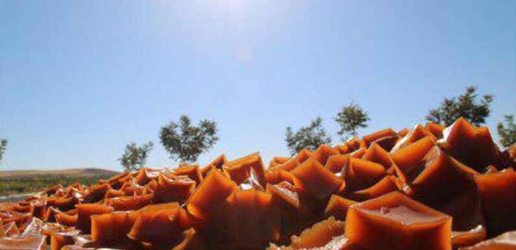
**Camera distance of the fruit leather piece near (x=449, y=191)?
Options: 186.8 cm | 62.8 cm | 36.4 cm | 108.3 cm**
36.4 cm

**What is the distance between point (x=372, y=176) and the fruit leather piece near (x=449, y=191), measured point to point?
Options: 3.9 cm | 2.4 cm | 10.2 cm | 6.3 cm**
6.3 cm

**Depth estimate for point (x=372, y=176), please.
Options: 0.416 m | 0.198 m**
0.416 m

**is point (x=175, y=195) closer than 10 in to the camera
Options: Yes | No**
No

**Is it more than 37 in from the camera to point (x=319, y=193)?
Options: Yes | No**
No

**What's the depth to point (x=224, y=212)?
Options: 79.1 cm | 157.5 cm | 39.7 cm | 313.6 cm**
39.7 cm

